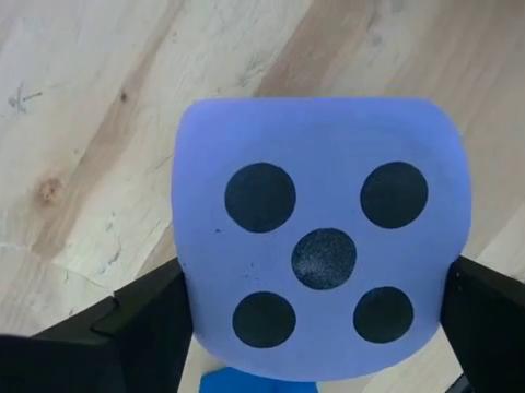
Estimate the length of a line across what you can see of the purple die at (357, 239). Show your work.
Physical span ≈ 7.4 cm
Opposite edges: (175, 241), (466, 238)
Apparent span = √((466 − 175)² + (241 − 238)²) = 291 px
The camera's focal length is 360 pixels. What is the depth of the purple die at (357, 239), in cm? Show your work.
Distance = focal length × physical span ÷ apparent span = 360 × 7.4 ÷ 291 = 9.2 cm
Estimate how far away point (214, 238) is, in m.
0.088
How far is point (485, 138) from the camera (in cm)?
16.1
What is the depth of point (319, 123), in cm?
8.4
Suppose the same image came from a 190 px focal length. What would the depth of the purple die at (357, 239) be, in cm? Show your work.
Distance = focal length × physical span ÷ apparent span = 190 × 7.4 ÷ 291 = 4.8 cm
